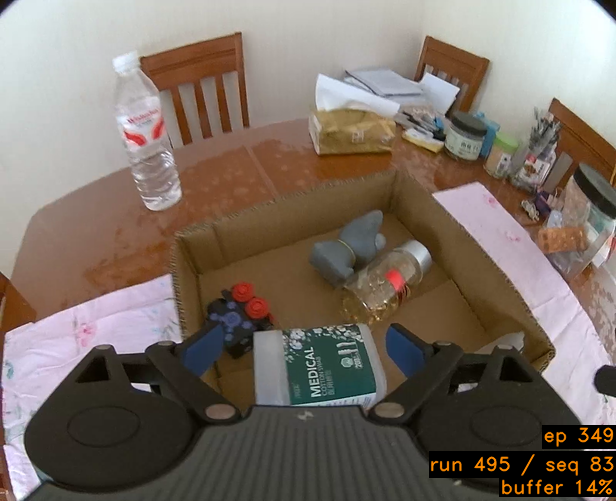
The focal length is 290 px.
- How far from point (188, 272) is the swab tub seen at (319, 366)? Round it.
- About 6 inches.
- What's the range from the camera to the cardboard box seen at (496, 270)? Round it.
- Maybe 8 inches.
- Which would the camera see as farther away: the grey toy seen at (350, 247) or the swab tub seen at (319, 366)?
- The grey toy is farther.
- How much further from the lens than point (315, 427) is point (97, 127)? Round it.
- Depth difference is 30 inches.
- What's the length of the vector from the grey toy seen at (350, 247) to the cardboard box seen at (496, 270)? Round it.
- Straight line: 5 inches.
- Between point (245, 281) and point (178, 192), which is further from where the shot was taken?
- Point (178, 192), I'd say.
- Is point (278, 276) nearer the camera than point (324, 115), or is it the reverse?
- Point (278, 276).
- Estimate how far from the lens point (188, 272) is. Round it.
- Estimated at 10 inches.
